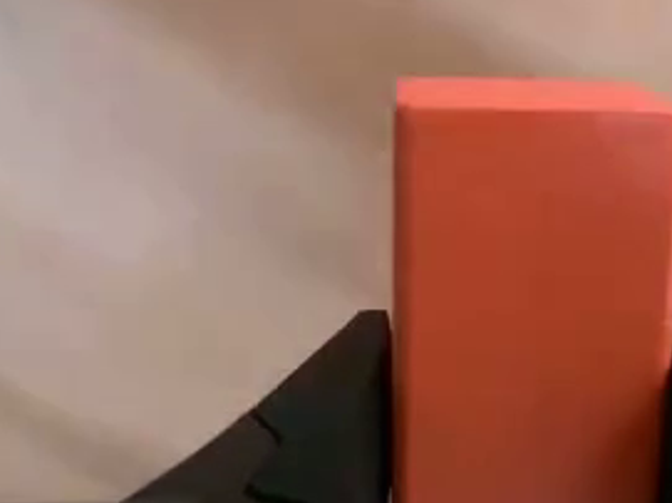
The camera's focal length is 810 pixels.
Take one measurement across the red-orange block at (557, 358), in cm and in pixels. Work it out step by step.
Real size ≈ 2.9 cm
Edges: (395, 358), (668, 358)
Size in the image = 668 − 395 = 273 px
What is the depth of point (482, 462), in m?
0.084
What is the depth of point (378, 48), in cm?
17.6
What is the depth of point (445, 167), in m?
0.077
